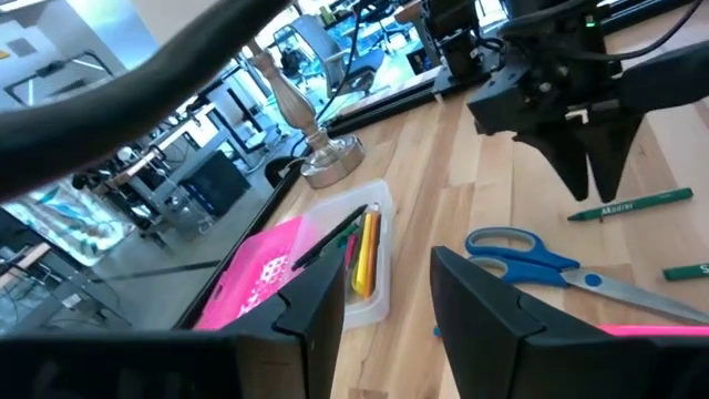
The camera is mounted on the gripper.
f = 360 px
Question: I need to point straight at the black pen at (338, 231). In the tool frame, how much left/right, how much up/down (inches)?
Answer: left by 1.4; down by 5.6

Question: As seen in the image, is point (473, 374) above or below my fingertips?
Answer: Below

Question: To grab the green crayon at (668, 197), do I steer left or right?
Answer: right

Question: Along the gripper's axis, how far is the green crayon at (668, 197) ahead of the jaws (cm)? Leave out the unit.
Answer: 17.8

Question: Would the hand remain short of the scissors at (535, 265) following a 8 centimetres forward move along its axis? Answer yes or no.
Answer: Yes

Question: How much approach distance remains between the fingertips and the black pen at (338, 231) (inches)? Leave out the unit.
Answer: 13.4

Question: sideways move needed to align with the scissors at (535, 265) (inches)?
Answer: right by 5.5

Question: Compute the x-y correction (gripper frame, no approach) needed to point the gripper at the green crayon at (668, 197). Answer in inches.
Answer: right by 9.6; down by 1.5

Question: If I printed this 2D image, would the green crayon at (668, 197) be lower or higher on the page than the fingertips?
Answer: Higher

